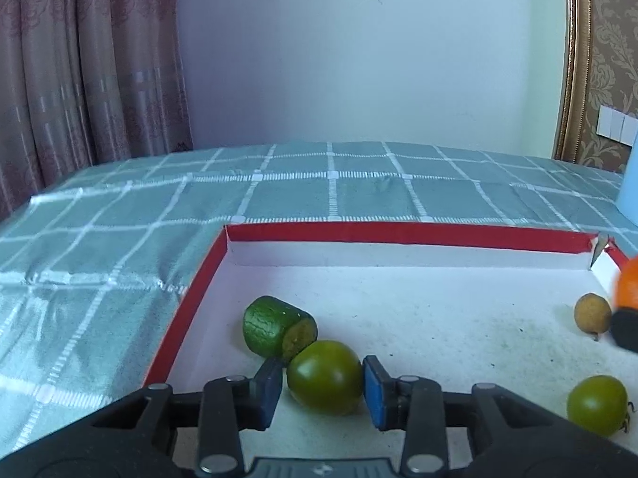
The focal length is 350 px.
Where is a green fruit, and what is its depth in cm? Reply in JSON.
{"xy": [325, 375], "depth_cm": 14.4}
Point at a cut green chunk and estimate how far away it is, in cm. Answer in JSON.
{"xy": [278, 329], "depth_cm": 17.0}
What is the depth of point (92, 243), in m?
0.300
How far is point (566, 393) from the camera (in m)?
0.160
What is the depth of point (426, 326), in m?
0.208
